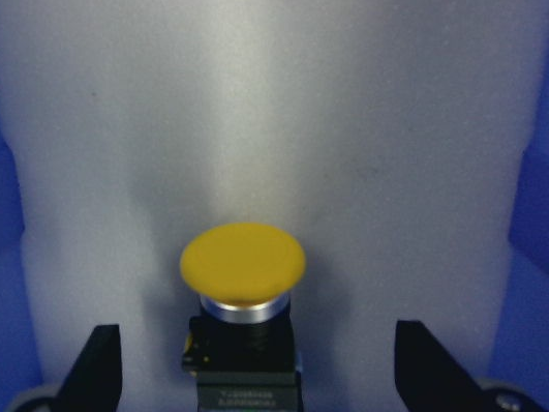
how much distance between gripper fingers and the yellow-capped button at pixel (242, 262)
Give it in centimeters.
2.9 centimeters
